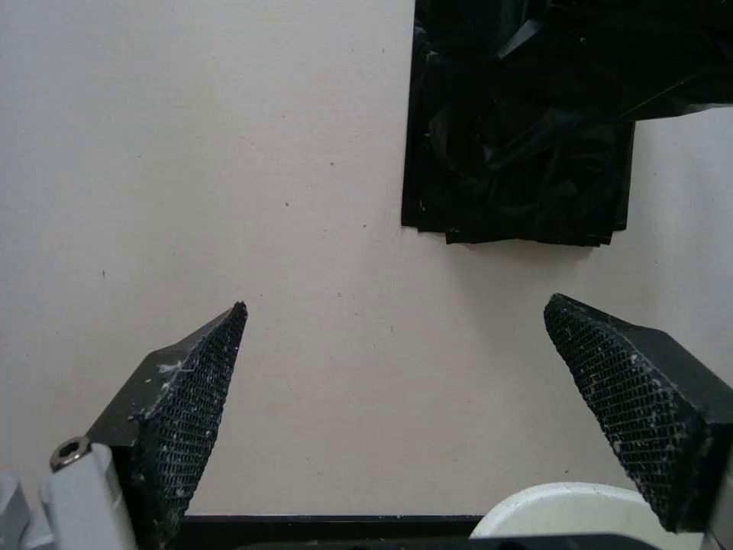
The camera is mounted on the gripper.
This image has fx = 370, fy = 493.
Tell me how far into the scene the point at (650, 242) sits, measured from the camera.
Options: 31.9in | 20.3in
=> 20.3in
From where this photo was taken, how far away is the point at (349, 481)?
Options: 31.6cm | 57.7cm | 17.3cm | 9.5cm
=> 57.7cm
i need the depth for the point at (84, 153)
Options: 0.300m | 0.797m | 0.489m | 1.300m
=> 0.489m
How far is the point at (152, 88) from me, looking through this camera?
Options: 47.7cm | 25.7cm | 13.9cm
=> 47.7cm
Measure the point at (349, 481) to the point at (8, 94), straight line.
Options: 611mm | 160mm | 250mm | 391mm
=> 611mm
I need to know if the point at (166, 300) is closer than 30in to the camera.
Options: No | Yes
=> Yes
